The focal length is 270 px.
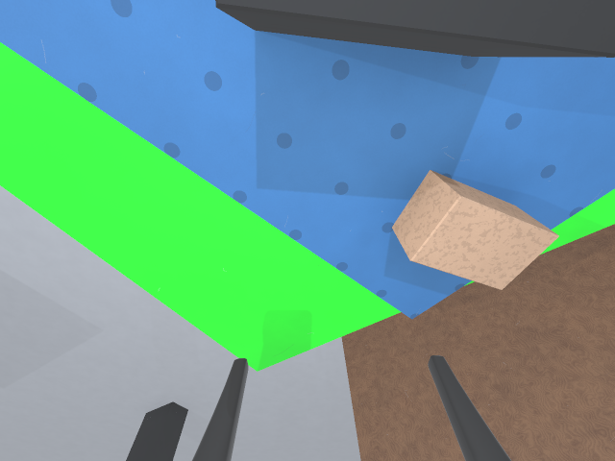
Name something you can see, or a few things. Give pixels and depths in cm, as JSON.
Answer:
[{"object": "box", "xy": [469, 232], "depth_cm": 15.4}]

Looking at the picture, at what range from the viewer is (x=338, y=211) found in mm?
190

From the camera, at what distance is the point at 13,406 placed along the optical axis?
62.62 inches

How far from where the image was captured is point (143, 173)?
0.17 meters

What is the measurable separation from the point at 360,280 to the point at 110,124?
7.92 inches

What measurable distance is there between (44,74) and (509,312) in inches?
23.83

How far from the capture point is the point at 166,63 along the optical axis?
14.0 centimetres

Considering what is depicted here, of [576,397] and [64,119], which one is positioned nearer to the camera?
[64,119]

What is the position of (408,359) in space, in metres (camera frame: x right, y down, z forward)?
(0.182, 0.232, 0.486)

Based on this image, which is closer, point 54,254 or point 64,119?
point 64,119

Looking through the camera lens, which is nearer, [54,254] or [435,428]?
[435,428]

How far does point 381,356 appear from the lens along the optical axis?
51.8cm

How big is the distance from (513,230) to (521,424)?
1.166 feet

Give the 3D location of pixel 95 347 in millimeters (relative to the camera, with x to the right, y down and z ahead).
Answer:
(-1027, 566, 1314)

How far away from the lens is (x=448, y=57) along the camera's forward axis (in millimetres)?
142

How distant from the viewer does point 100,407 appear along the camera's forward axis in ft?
5.34

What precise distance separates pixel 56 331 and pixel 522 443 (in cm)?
169.8

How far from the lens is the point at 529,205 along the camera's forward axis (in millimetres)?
192
